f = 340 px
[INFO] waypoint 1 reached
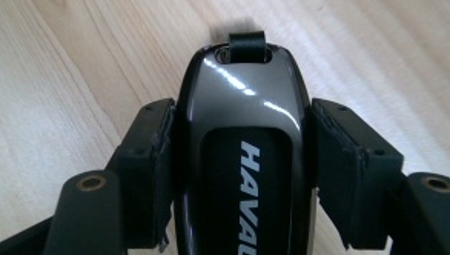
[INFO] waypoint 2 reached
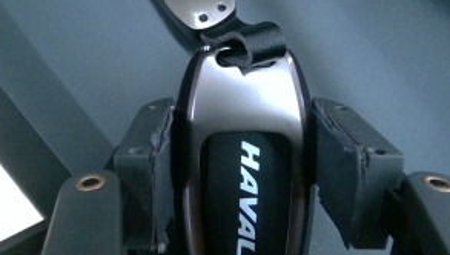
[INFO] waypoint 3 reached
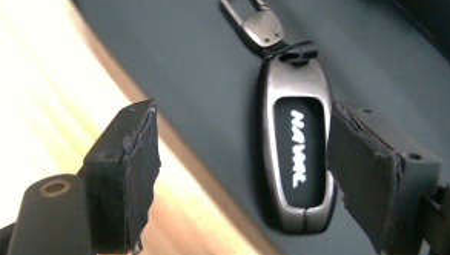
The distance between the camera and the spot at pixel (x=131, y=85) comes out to eighteen centimetres.
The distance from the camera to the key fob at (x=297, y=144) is seventeen centimetres.
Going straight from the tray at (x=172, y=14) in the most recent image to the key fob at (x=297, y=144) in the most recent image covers ten centimetres.
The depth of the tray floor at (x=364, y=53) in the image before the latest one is twelve centimetres.
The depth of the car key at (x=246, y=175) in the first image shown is nine centimetres.
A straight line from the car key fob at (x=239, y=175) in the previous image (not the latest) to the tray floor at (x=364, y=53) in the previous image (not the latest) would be seven centimetres long.
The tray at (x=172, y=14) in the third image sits nineteen centimetres from the camera.
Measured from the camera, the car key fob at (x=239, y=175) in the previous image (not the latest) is nine centimetres away.
